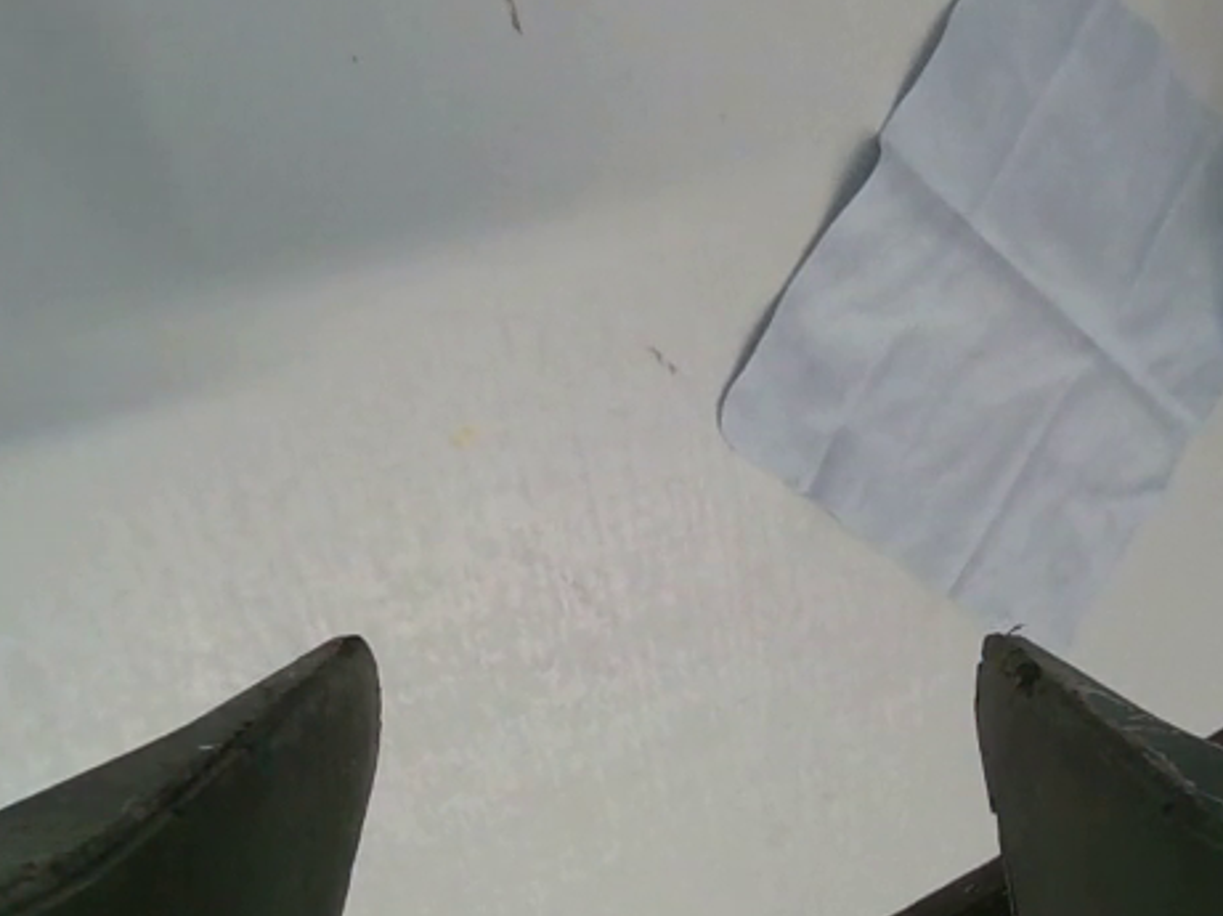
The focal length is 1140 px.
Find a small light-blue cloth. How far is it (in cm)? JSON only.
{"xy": [1051, 274], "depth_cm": 27.0}
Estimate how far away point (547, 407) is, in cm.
21.6
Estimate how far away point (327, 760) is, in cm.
12.7
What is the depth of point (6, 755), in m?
0.187
